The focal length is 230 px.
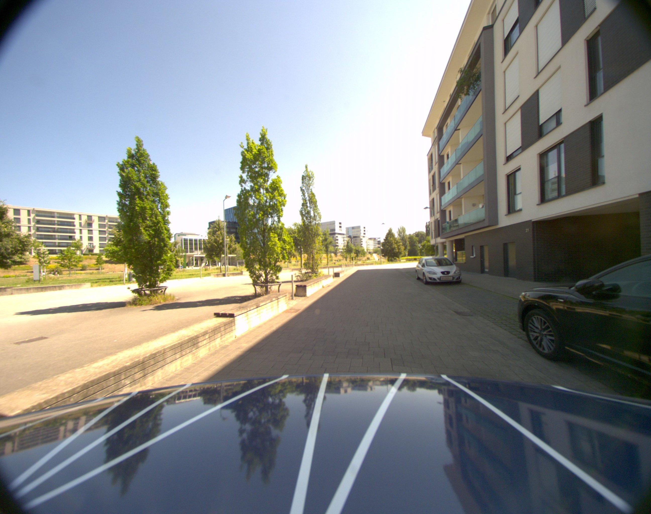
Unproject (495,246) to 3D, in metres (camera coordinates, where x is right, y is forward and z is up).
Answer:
(10.62, 14.35, 0.84)

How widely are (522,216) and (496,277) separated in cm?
421

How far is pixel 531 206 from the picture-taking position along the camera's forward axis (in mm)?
10860

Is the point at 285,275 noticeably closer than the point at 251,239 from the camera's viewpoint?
No

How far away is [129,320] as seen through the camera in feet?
24.4

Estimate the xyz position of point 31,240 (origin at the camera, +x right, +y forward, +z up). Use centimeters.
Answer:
(-1965, 1523, 125)

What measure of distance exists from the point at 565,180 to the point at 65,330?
1806 centimetres

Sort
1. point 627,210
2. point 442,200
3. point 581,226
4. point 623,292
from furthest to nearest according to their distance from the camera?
point 442,200 > point 581,226 > point 627,210 > point 623,292

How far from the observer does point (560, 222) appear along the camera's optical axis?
34.4 feet

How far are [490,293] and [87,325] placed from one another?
13972mm

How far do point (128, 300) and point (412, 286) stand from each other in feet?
47.1

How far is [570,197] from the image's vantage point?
28.1 ft

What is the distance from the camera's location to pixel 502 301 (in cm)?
761

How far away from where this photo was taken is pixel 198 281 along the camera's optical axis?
66.1 ft

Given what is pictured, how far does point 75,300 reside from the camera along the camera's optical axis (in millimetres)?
11433

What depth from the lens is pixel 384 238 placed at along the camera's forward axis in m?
53.7

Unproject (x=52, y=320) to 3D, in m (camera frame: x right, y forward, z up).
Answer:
(-9.28, 7.73, -2.07)

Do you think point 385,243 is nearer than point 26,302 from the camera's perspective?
No

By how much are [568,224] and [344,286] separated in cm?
1080

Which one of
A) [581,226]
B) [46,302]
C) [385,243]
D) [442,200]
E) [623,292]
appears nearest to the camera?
[623,292]

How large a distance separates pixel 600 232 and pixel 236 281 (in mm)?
20996

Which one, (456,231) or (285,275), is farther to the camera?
(285,275)

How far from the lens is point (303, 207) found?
629 inches
